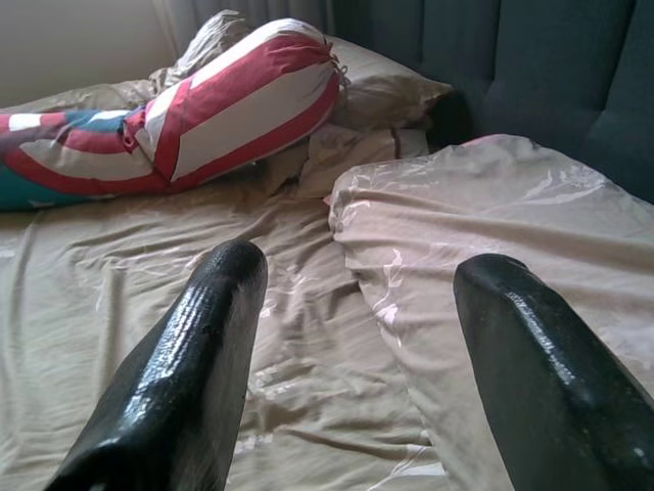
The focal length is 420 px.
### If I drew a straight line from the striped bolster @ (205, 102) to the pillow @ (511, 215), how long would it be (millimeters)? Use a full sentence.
The distance from the striped bolster @ (205, 102) to the pillow @ (511, 215) is 588 millimeters.

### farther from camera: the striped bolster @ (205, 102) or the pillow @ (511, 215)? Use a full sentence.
Ranking the striped bolster @ (205, 102) and the pillow @ (511, 215) by depth, the farther comes out as the striped bolster.

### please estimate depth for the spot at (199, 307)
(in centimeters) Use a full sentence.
Looking through the camera, the spot at (199, 307) is about 6.9 centimeters away.

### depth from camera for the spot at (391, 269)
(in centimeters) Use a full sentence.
From where the picture was taken, the spot at (391, 269) is about 49.7 centimeters away.

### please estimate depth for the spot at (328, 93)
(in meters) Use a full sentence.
From the viewpoint of this photo, the spot at (328, 93) is 0.785 meters away.

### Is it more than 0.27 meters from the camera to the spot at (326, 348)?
yes

